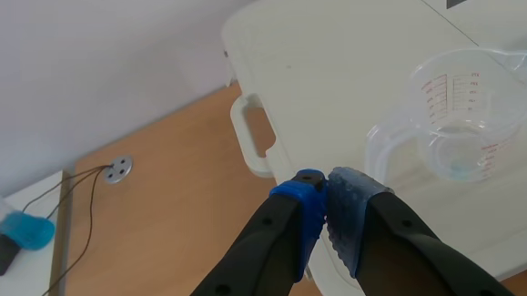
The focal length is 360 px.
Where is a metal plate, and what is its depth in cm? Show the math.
Location: (122, 165)
Opposite edges: (106, 181), (130, 157)
Apparent span = sqrt((130 - 106)^2 + (181 - 157)^2) = 34 px
Physical span ≈ 7.3 cm
Depth = focal length * physical span / apparent span = 360 * 7.3 / 34 = 77.3 cm
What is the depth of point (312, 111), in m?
0.423
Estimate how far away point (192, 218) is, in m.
0.658
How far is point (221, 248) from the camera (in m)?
0.605
